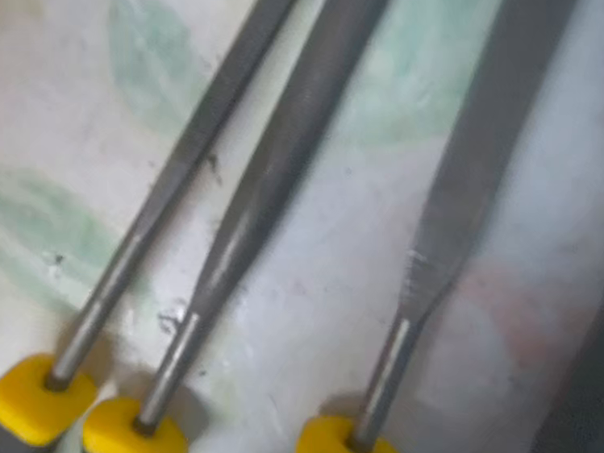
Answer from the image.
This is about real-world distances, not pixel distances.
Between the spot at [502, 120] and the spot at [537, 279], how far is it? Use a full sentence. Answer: From the spot at [537, 279] to the spot at [502, 120] it is 2.1 centimetres.
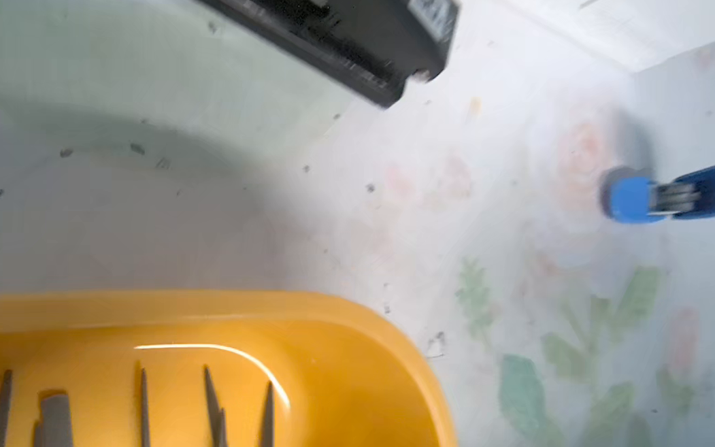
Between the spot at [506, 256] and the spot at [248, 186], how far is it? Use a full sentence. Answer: From the spot at [248, 186] to the spot at [506, 256] it is 13.9 centimetres.
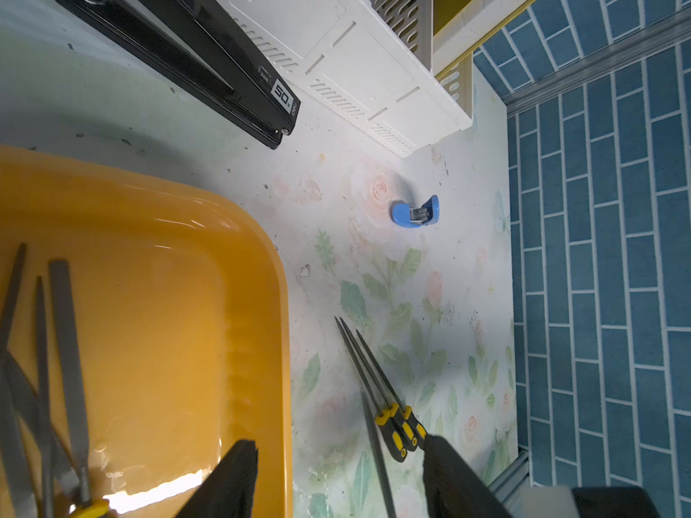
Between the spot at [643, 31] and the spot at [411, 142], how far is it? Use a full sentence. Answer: From the spot at [411, 142] to the spot at [643, 31] it is 55.8 centimetres.
